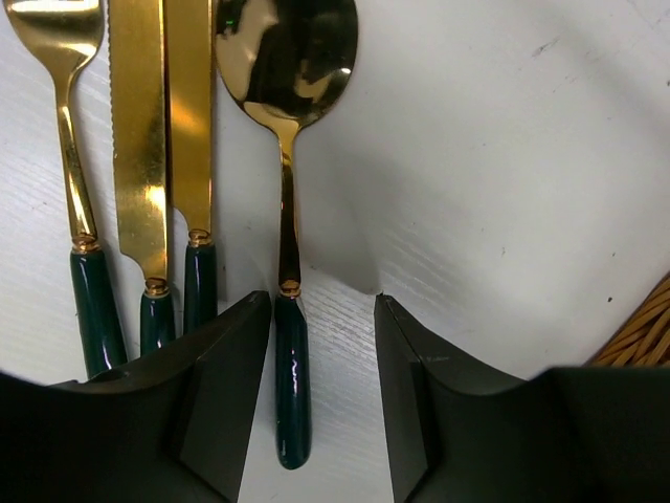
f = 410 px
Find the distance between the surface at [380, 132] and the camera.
Estimated at 13.2 centimetres.

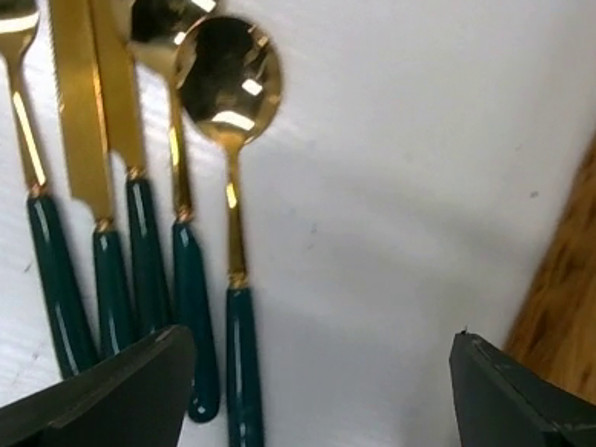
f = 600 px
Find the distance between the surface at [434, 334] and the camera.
Estimated at 25.8 centimetres.

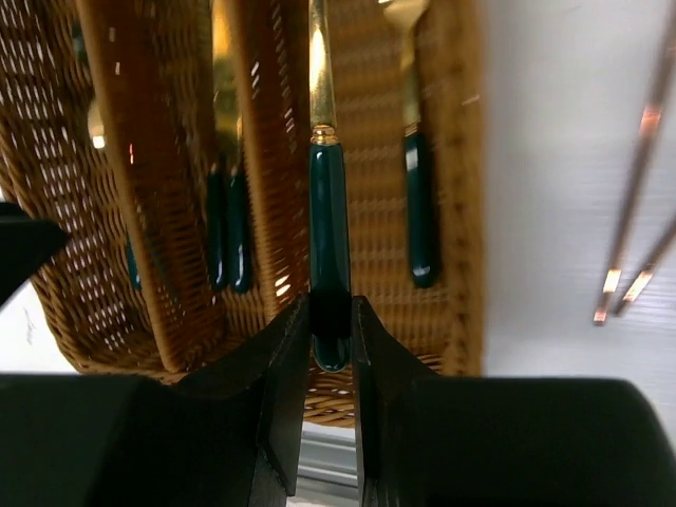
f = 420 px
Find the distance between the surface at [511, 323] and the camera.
Estimated at 24.1 centimetres.

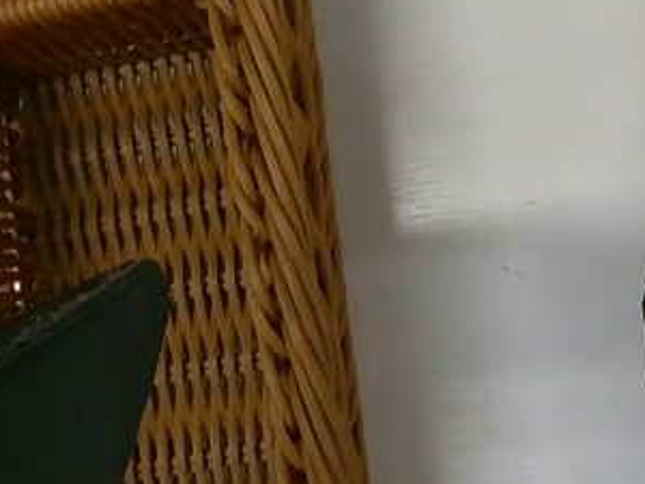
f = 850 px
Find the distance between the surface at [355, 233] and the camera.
Estimated at 25.8 centimetres.

